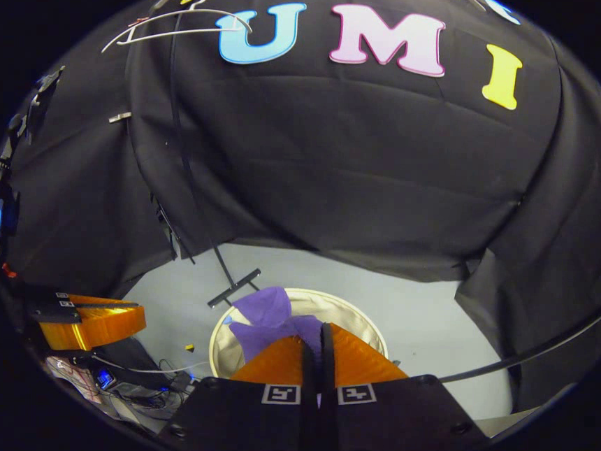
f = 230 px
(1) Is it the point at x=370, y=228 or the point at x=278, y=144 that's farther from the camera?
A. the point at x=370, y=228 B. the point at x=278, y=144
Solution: A
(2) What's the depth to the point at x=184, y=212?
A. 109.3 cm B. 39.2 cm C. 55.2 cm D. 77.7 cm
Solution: A
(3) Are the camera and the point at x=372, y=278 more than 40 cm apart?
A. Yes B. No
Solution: A
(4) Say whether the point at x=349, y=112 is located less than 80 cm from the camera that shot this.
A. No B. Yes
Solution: B
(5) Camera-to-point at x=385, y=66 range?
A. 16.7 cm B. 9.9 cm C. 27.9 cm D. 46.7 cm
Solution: D
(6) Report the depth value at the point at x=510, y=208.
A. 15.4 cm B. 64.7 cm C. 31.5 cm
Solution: B
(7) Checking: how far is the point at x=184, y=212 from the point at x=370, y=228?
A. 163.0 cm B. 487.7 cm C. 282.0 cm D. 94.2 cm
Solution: D
